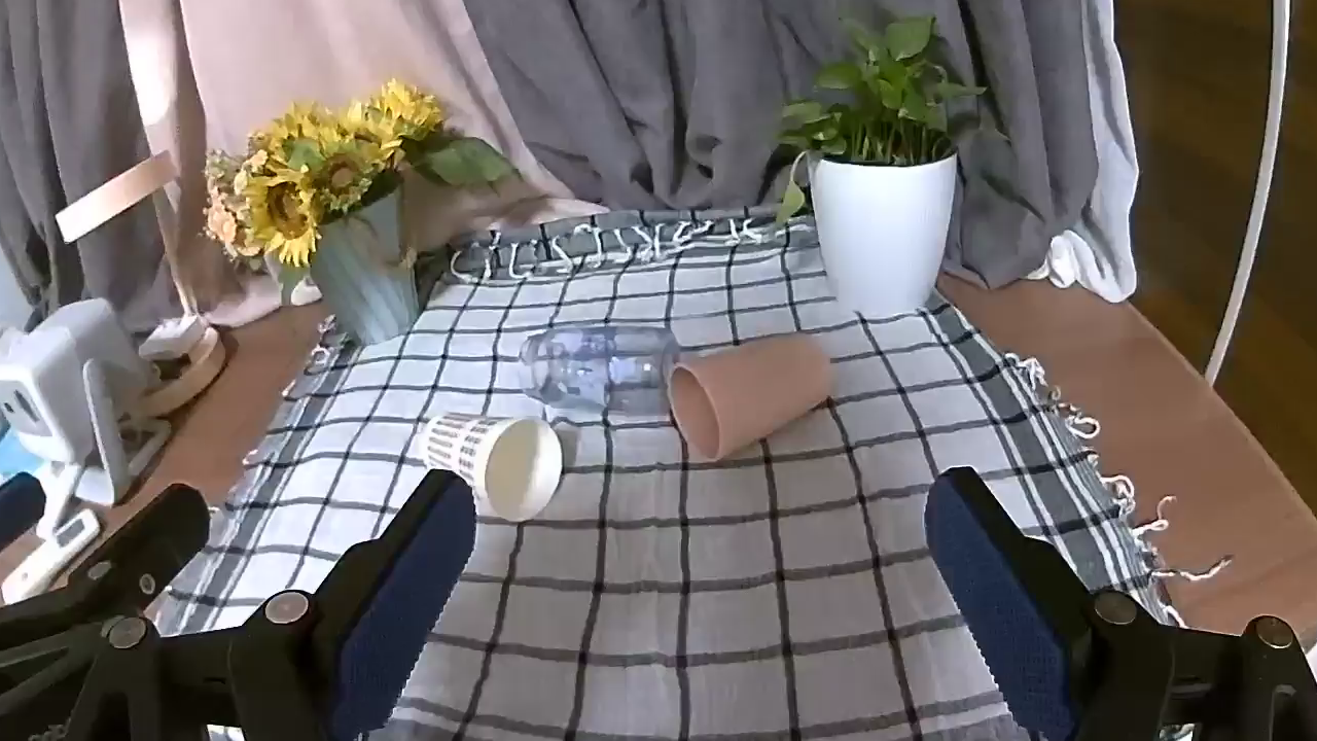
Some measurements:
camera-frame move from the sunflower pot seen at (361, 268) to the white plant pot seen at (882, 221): 0.517 m right, 0.034 m up and 0.072 m back
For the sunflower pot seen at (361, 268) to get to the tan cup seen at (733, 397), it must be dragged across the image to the right.
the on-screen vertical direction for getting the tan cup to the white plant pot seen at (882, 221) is up
